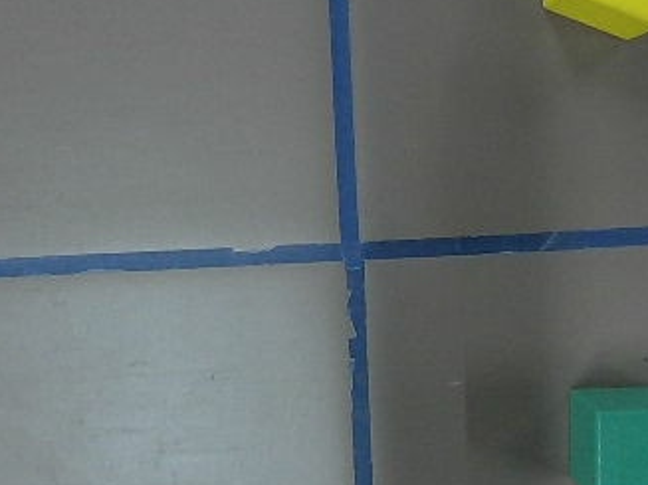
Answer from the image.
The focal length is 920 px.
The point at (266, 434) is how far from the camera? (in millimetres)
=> 489 mm
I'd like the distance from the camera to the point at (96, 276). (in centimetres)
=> 48.2 cm
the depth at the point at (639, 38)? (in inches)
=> 18.7 in
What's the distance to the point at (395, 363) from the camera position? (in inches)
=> 19.2 in
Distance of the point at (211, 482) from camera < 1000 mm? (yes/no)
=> yes
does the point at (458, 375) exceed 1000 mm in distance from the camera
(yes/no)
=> no
